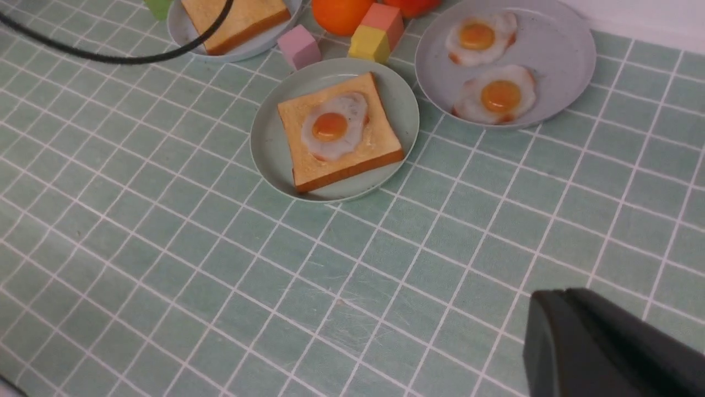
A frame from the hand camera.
> Compared to the plate seen at (552, 50), which way vertically is the slice in the image, down or up?
Down
> In this gripper camera view, is the slice narrow enough to fit between fingers that open to 2 in?
No
> which way does the plate seen at (552, 50) need to move to get to the slice? left or right?
Left
